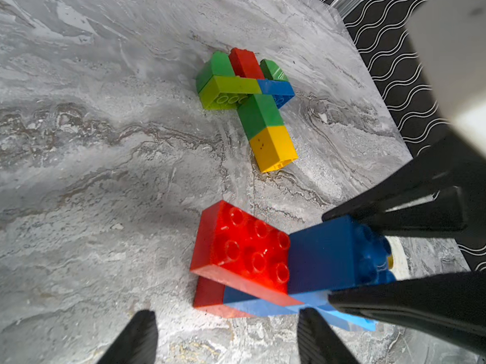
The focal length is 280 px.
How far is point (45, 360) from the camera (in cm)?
15.4
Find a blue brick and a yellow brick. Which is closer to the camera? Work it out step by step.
Blue brick: pixel (280, 88), depth ~ 35.0 cm
Yellow brick: pixel (271, 143), depth ~ 30.1 cm
Depths: 30.1 < 35.0
Closer to the camera: yellow brick
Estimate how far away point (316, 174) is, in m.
0.381
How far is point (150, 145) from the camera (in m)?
0.247
